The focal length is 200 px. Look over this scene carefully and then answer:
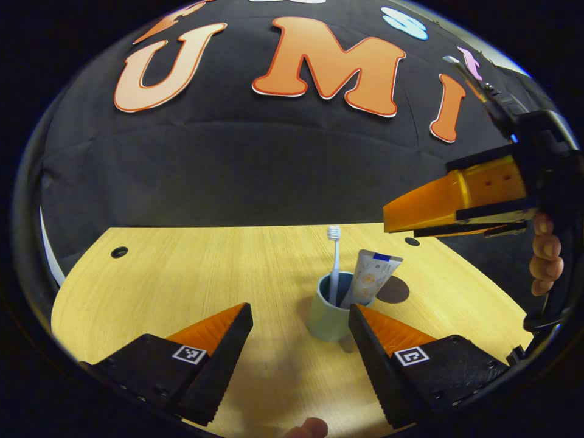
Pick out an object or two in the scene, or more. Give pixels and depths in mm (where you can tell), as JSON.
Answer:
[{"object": "dark round coaster", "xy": [393, 289], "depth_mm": 363}, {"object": "pale blue-green cup", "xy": [326, 313], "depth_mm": 217}, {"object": "white toothbrush", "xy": [334, 284], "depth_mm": 255}, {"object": "wooden desktop", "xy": [205, 274], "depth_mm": 367}, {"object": "toothpaste tube", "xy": [370, 277]}]

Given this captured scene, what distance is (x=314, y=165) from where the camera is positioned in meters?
0.480

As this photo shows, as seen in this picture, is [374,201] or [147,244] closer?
[147,244]

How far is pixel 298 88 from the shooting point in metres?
0.344

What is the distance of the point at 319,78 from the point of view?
33.0cm

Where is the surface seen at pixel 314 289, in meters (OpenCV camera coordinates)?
(0.043, 0.157, 0.365)

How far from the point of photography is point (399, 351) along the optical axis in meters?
0.062

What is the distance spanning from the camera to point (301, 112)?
38.6 cm

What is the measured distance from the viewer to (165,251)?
1.347ft

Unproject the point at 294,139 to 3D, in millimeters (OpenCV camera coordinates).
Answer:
(2, -212, 427)

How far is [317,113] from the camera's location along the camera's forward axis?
0.394 metres

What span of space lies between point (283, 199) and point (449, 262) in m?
0.562

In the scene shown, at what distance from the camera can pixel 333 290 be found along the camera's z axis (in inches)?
10.02

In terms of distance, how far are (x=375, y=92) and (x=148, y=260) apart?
72.1 cm

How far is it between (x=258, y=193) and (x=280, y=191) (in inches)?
2.25

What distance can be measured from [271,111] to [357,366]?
564 millimetres

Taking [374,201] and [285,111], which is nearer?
[285,111]

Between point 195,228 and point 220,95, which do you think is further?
point 195,228
